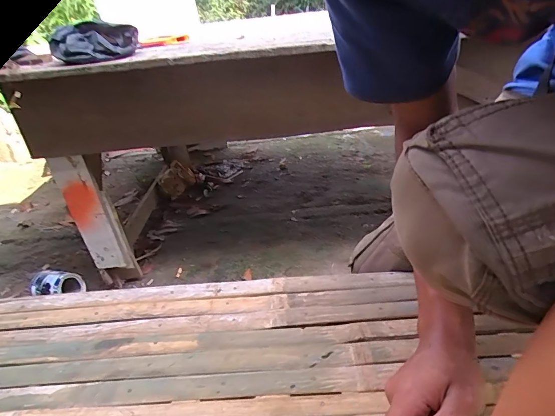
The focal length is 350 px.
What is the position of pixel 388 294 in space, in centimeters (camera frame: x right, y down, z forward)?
(16.0, 12.6, 50.7)

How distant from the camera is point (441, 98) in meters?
0.371

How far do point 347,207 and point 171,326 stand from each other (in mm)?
1174

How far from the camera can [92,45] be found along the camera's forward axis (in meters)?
0.806

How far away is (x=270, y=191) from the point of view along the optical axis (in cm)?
169.9

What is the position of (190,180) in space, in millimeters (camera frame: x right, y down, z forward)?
(-447, -139, 1792)

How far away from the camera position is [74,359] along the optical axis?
18.05 inches

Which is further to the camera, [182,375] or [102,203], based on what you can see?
[102,203]

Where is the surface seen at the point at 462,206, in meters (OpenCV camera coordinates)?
(0.099, -0.001, 0.187)

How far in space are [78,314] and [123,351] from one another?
4.72 inches

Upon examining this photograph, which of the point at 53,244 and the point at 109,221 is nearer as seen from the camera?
the point at 109,221

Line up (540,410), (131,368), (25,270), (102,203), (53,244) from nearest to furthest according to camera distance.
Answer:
(540,410), (131,368), (102,203), (25,270), (53,244)

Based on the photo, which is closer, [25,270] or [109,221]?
[109,221]

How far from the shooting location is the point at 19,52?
90.0cm

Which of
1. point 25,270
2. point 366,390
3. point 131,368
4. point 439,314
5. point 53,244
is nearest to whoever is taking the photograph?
point 439,314

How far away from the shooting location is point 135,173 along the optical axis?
2.020m

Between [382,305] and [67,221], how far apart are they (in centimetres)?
153.9

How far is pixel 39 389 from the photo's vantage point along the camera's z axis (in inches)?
16.65

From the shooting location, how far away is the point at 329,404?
1.262 feet

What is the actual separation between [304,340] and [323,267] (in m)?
0.786

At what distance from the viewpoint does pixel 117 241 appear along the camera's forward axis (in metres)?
1.128

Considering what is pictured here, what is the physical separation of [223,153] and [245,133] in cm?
124.9

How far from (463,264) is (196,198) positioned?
1.588 meters
